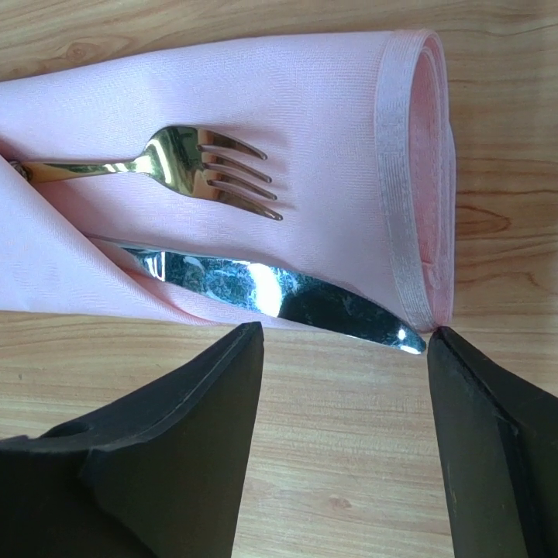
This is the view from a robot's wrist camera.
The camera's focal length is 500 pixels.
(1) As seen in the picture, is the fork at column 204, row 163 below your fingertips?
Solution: No.
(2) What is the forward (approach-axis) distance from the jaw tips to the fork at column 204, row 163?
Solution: Approximately 4.0 cm.
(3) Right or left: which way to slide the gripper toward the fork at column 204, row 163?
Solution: The fork at column 204, row 163? left.
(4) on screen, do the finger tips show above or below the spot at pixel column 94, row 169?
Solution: The finger tips appear below the spot at pixel column 94, row 169 in the picture.
